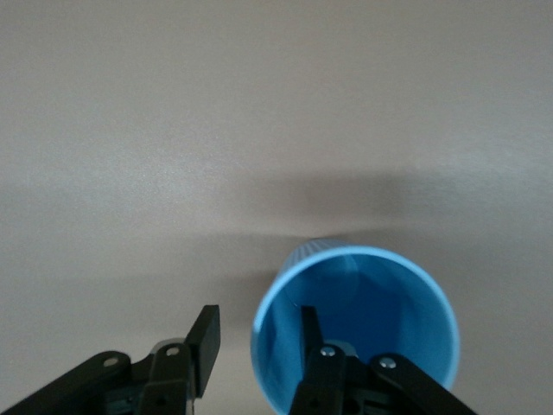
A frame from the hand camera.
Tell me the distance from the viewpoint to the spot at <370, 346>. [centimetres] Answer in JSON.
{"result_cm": 18.8}

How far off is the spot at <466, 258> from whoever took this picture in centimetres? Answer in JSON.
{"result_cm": 23.7}

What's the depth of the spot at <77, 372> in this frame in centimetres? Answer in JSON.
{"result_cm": 10.4}

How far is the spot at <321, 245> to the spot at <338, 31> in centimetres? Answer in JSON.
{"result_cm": 14.6}

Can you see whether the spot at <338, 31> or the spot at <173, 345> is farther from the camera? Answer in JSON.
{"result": "spot at <338, 31>"}

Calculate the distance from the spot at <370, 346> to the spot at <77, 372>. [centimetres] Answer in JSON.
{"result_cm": 14.4}

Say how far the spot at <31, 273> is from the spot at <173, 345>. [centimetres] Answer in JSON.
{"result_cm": 17.8}

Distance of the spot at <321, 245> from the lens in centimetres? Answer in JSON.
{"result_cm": 17.8}

